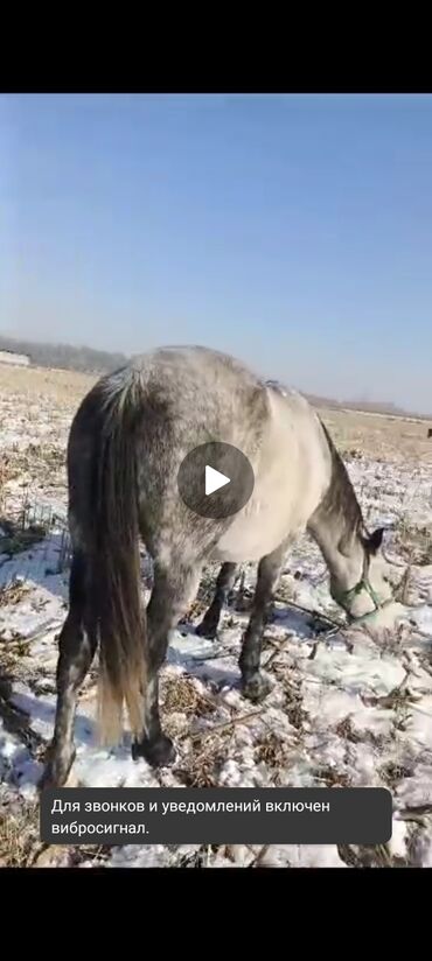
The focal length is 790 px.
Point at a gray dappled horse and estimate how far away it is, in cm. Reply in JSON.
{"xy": [182, 539], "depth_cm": 273.4}
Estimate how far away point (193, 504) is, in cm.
271.2
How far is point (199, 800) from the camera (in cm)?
256.2
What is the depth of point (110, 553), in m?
2.581
